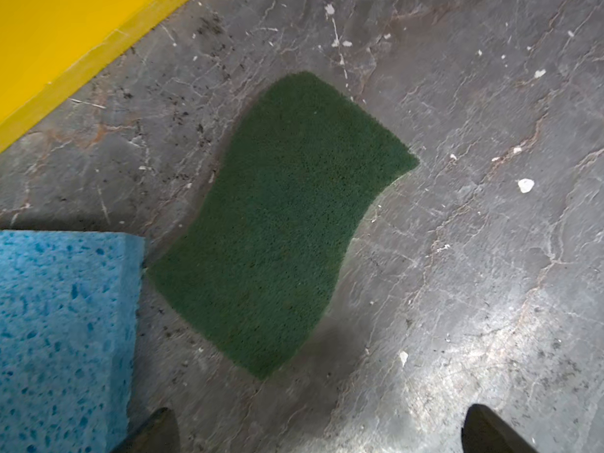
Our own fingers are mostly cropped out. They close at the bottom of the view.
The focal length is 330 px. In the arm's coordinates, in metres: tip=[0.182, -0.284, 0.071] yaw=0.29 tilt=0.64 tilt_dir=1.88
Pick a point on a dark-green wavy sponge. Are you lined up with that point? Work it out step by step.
Dark-green wavy sponge: at (283, 218)
Spot straight below the gripper: (322, 384)
Offset right in the image ≈ -0.015 m
Offset up in the image ≈ 0.067 m
Image right, in the arm's axes = (cos(yaw), sin(yaw)) = (cos(0.29), sin(0.29)) = (0.958, 0.286)
Image up, in the arm's axes = (-sin(yaw), cos(yaw)) = (-0.286, 0.958)
Move = offset right · image right + offset up · image up = -0.015 · (0.958, 0.286) + 0.067 · (-0.286, 0.958) = (-0.034, 0.060) m
Target = tip + move = (0.182, -0.284) + (-0.034, 0.060) = (0.148, -0.224) m
Distance to move = √((-0.034)² + 0.060²) = 0.069 m
Lined up (within 0.02 m)? 0.069 ≥ 0.02, so no
